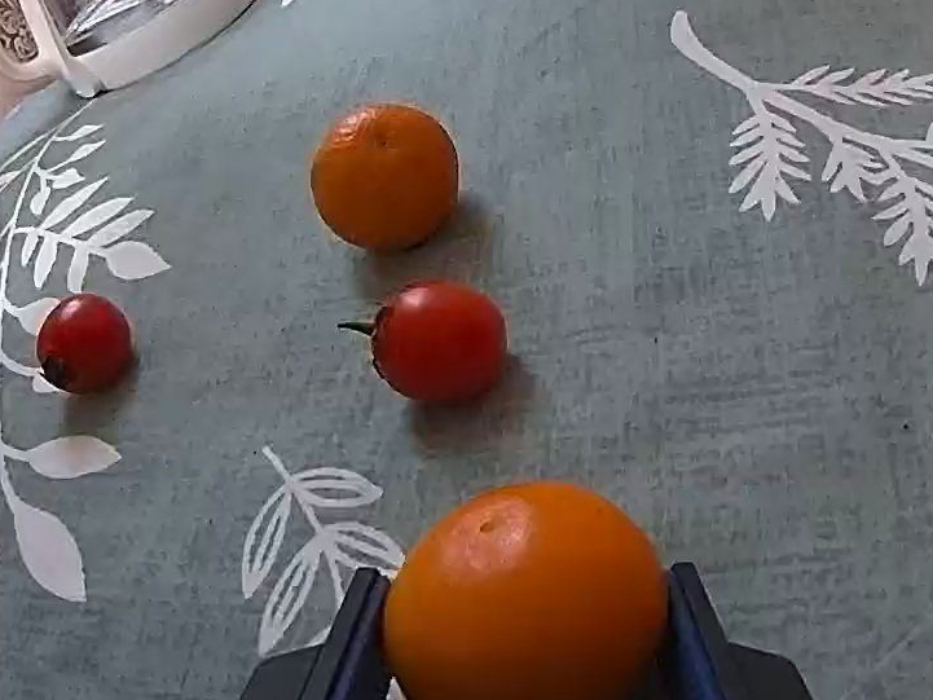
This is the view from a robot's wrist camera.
the orange @ (523, 612) depth from viewpoint (m) = 0.099
the smaller tomato @ (87, 343) depth from viewpoint (m) = 0.204
the tablecloth @ (792, 437) depth from viewpoint (m) = 0.142
the stemmed tomato @ (439, 340) depth from viewpoint (m) = 0.159
the stemmed tomato @ (439, 340) real width (m) = 0.028
